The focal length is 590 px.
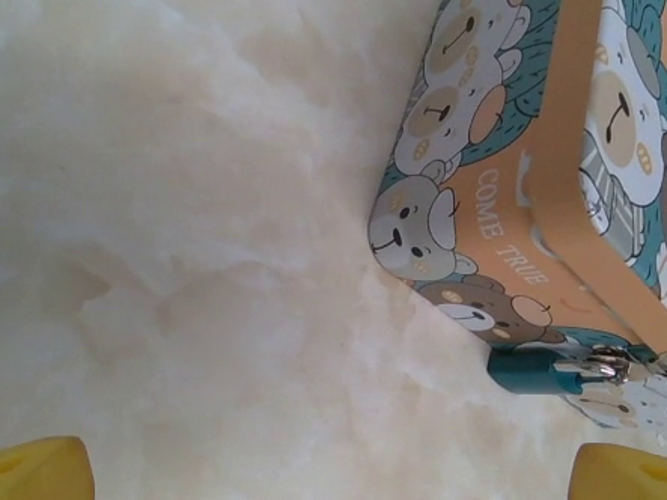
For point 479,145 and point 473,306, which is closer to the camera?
point 479,145

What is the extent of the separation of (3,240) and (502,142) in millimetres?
123

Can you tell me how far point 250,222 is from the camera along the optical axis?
161 mm

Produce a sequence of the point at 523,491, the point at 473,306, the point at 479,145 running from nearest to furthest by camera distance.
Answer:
the point at 479,145 → the point at 473,306 → the point at 523,491

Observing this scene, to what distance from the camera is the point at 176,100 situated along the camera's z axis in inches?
6.00

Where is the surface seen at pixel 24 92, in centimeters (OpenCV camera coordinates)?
(-6.8, -3.5, 12.8)

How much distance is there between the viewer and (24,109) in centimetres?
12.8

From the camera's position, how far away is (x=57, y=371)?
0.12m

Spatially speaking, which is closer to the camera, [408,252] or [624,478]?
[624,478]

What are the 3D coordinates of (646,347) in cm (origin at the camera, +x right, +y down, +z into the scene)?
(9.5, 2.9, 17.9)

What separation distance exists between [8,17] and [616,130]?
0.476ft

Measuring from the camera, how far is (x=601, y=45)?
151 millimetres

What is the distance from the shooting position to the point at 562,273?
0.511ft

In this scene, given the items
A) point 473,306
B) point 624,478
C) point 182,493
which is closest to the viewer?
point 624,478

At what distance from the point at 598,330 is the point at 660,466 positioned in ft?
0.34

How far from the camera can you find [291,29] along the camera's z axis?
182 mm

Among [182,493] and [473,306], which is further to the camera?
[473,306]

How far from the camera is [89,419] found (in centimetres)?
12.7

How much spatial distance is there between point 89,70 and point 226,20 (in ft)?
0.15

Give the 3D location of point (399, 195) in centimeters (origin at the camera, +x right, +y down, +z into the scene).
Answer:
(2.1, -1.7, 18.5)

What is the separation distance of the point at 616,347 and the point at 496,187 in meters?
0.07

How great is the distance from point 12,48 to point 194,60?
4.5 cm

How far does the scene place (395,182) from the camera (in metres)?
0.19
